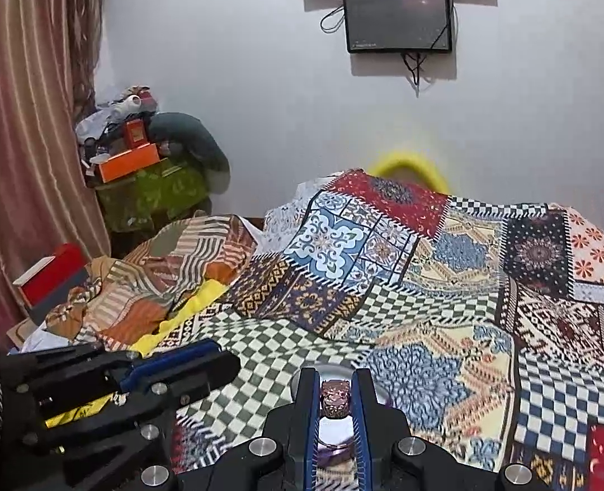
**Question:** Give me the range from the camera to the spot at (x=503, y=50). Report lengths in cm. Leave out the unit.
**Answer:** 98.0

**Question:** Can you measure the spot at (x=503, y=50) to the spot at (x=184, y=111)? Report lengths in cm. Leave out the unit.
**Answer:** 152.8

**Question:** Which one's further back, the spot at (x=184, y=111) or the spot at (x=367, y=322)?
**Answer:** spot at (x=184, y=111)

